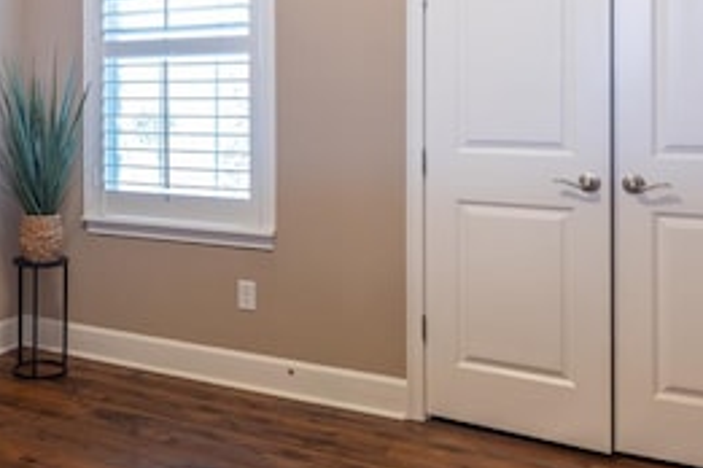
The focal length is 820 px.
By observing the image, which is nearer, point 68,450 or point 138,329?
point 68,450

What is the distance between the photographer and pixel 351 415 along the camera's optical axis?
3.27 meters

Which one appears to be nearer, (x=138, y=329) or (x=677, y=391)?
(x=677, y=391)

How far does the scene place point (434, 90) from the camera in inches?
122

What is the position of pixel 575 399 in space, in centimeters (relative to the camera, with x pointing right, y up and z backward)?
(70, -54, -312)

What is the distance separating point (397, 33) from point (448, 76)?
0.81 feet

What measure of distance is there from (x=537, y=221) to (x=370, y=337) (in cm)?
75

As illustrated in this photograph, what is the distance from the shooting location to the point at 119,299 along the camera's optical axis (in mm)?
3649

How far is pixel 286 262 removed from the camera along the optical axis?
3.39 m

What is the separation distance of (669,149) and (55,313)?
259 cm

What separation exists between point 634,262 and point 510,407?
655 mm

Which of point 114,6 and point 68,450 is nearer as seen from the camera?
point 68,450

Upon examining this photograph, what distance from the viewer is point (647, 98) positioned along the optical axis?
292 cm

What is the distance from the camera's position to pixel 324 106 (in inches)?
128

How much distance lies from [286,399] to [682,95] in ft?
5.77

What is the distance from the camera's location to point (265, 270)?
3420 millimetres

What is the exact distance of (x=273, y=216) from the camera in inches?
133

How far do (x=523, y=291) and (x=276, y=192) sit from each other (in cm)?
97

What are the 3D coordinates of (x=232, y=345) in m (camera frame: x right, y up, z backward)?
(-0.51, -0.46, -3.50)

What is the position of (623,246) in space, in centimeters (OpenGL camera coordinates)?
(85, -2, -301)

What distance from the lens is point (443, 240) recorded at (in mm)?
3188
